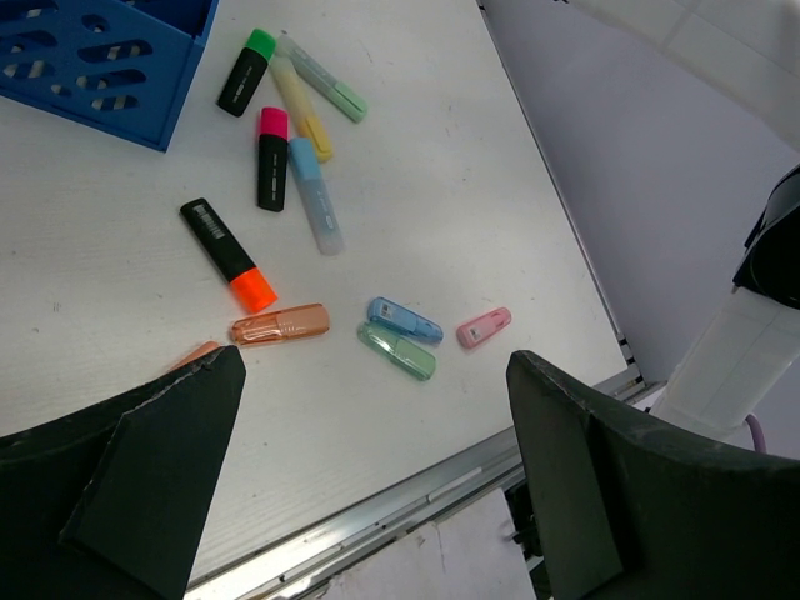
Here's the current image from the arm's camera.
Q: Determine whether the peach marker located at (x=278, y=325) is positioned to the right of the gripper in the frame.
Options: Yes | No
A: No
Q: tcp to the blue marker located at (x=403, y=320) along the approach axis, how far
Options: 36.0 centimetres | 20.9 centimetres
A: 20.9 centimetres
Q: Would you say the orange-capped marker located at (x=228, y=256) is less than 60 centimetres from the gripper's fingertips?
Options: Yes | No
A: Yes
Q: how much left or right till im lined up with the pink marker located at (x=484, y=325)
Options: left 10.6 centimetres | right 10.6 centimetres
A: right 10.6 centimetres
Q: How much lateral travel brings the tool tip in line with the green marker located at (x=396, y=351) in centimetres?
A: right 1.0 centimetres
